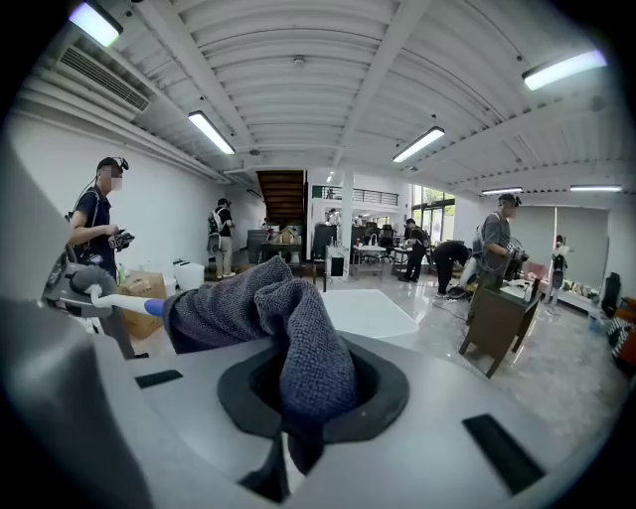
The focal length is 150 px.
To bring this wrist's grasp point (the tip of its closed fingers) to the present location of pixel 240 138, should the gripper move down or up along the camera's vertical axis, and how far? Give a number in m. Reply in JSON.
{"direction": "up", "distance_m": 2.057}

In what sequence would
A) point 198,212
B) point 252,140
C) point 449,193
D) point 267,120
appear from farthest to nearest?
point 449,193 → point 198,212 → point 252,140 → point 267,120

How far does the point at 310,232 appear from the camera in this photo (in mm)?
4050

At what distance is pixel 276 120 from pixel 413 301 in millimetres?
3966

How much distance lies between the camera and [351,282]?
3.41 meters

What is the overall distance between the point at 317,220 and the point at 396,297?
2860 millimetres

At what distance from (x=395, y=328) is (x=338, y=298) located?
22.22 inches

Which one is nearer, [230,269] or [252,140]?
[252,140]

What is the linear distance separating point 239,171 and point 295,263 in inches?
106.01

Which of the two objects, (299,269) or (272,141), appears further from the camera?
(299,269)

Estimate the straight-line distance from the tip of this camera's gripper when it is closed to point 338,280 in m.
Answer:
3.40

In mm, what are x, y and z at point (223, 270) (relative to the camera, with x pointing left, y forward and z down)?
(2267, 3199, 369)

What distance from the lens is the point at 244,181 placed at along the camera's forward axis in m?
3.88

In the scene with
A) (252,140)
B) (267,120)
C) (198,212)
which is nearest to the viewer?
(267,120)

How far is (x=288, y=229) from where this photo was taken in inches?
141.09

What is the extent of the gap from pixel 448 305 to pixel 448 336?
1030 mm

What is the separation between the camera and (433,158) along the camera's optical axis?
2.50 m

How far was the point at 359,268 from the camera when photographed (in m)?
3.94

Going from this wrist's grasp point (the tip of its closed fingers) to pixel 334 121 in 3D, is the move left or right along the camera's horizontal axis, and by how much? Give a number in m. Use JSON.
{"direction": "right", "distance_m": 0.256}

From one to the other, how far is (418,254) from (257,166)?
4.41 m

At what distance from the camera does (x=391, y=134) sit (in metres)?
2.09

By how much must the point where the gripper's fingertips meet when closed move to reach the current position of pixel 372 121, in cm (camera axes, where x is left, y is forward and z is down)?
(-85.1, 173.3, -217.1)

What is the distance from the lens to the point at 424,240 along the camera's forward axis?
318.2 cm

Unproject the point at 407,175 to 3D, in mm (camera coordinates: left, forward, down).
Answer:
(-2433, 3469, -2184)

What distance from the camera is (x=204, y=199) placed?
320.4 centimetres

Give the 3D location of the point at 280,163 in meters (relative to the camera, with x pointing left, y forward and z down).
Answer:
(0.888, 3.127, -2.141)

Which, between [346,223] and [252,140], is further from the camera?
[346,223]
